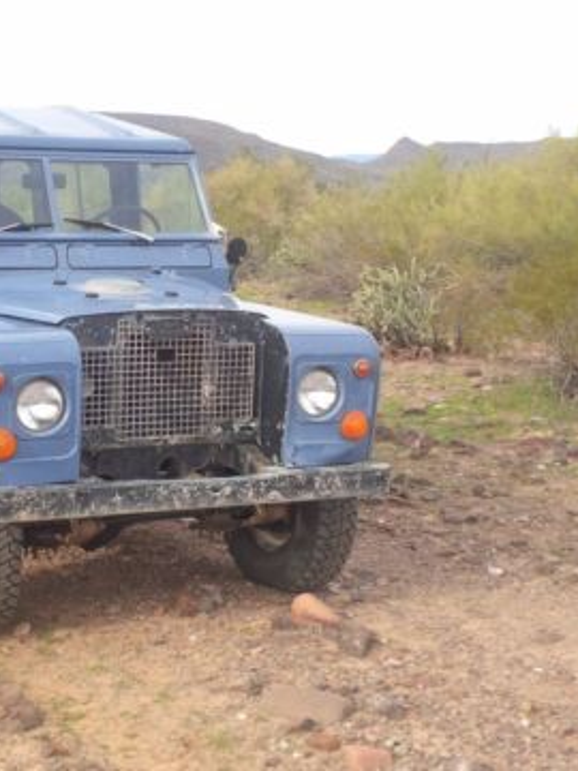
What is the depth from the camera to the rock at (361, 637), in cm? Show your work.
Opposite edges: (337, 640), (380, 640)
Actual size parallel to the image plane ≈ 16.5 cm
Size in the image = 380 - 337 = 43 px
Focal length ≈ 1320 px
Depth = focal length * actual size / size in the image = 1320 * 16.5 / 43 = 506.5 cm
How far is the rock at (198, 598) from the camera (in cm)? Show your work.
Opposite edges: (171, 605), (224, 597)
Actual size parallel to the image plane ≈ 23.1 cm
Size in the image = sqrt((224 - 171)^2 + (605 - 597)^2) = 54 px
Depth = focal length * actual size / size in the image = 1320 * 23.1 / 54 = 564.7 cm
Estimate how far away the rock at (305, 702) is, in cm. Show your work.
Opposite edges: (258, 699), (352, 709)
Actual size parallel to the image plane ≈ 32.3 cm
Size in the image = sqrt((352 - 258)^2 + (709 - 699)^2) = 95 px
Depth = focal length * actual size / size in the image = 1320 * 32.3 / 95 = 448.8 cm
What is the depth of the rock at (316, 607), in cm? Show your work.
Opposite edges: (290, 610), (342, 618)
Actual size parallel to the image plane ≈ 21.8 cm
Size in the image = sqrt((342 - 290)^2 + (618 - 610)^2) = 53 px
Depth = focal length * actual size / size in the image = 1320 * 21.8 / 53 = 542.9 cm
